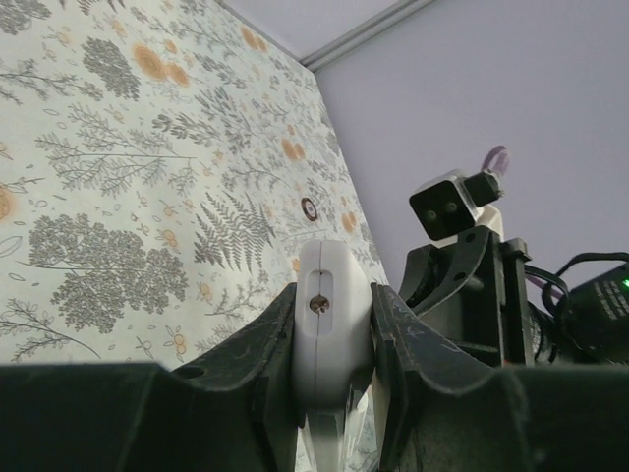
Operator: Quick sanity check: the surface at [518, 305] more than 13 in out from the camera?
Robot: no
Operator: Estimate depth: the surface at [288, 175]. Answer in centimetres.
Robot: 64.6 cm
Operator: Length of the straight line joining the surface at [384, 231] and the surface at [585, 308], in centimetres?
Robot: 63.5 cm
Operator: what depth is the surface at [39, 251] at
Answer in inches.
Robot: 11.5 in
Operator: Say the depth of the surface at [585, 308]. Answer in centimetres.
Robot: 26.3 cm
